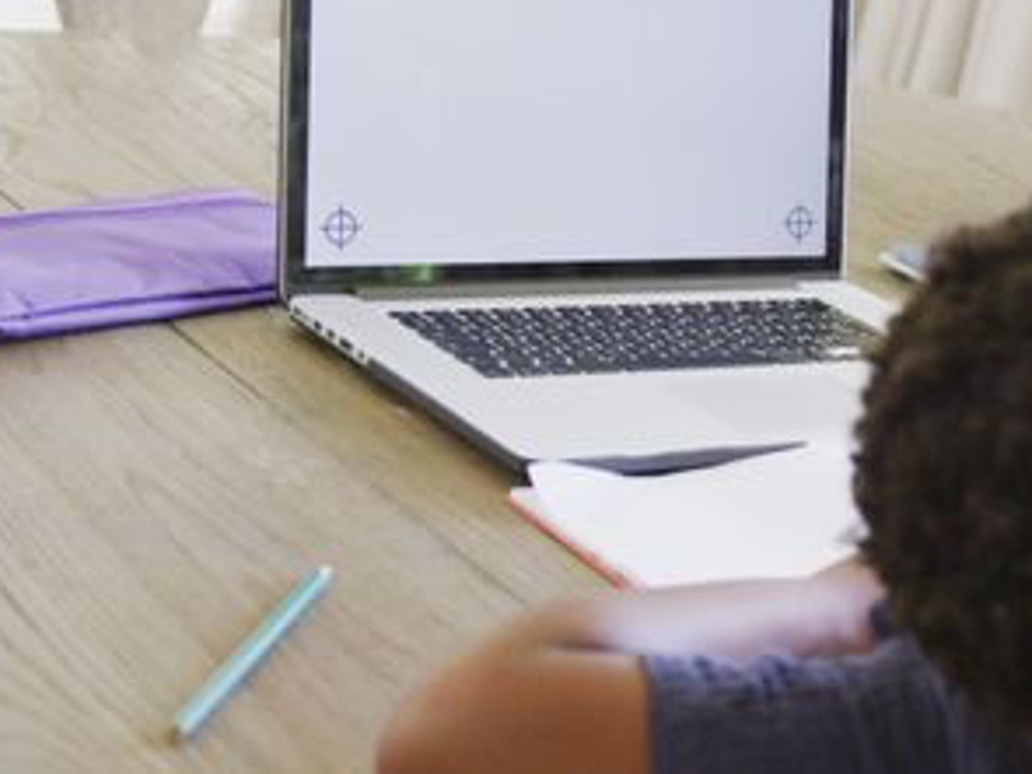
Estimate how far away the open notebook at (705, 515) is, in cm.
105.8
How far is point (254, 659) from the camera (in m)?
0.870
